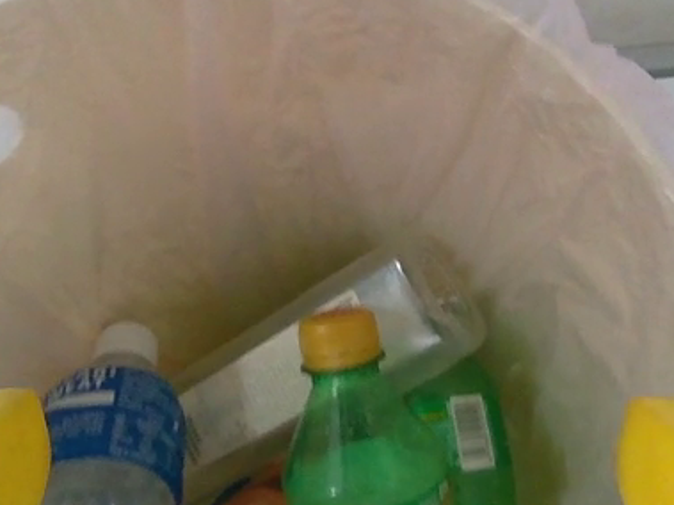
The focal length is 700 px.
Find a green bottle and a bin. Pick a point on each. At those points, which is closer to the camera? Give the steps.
Green bottle: pixel (367, 466), depth ≈ 24.2 cm
Bin: pixel (173, 128), depth ≈ 27.1 cm
Compare the depths: 24.2 < 27.1
Closer to the camera: green bottle
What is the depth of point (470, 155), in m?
0.23
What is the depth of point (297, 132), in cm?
28.2
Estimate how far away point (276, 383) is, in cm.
30.5
